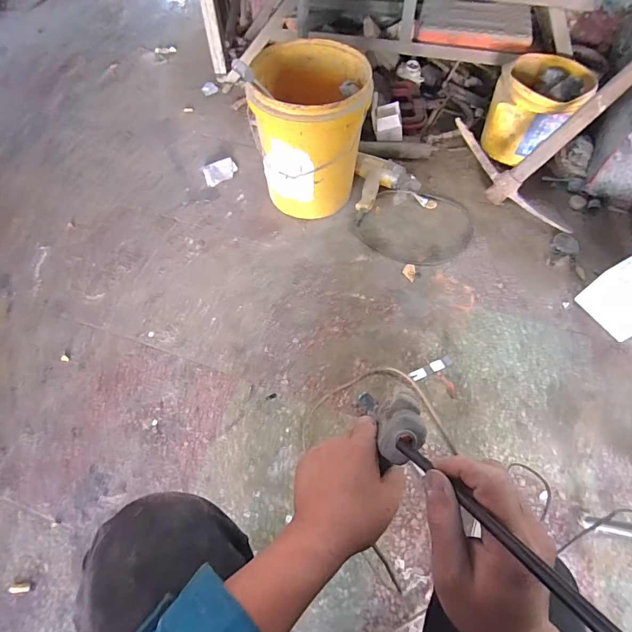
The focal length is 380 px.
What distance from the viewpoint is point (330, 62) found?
1014 mm

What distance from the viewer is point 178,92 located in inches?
58.89

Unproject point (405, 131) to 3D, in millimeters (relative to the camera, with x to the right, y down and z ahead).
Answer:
(320, -662, 1348)

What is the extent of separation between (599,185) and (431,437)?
0.967 meters

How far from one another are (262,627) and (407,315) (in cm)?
80.4

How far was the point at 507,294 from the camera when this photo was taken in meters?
1.030

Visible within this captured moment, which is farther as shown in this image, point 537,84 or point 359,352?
point 537,84

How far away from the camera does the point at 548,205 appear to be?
117.9 centimetres

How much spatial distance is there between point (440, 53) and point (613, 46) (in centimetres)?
65.1

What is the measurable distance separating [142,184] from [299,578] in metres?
1.253

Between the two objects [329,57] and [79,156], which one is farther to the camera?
[79,156]

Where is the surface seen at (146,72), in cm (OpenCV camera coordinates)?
(-71.7, -103.3, 159.3)

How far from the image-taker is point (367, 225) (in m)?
1.145

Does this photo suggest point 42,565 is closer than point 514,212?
Yes

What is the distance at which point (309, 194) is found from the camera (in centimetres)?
107.8

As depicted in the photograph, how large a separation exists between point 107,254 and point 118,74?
0.991m

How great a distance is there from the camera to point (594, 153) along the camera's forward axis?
122.1 centimetres

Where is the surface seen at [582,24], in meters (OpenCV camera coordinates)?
(1.016, -1.113, 1.435)

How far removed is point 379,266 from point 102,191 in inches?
36.03

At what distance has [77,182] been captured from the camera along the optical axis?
123.9 centimetres

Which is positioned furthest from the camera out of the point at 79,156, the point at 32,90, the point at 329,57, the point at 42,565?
the point at 32,90

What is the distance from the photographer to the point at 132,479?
796mm

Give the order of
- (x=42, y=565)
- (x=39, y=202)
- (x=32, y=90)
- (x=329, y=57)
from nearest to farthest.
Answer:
(x=42, y=565)
(x=329, y=57)
(x=39, y=202)
(x=32, y=90)
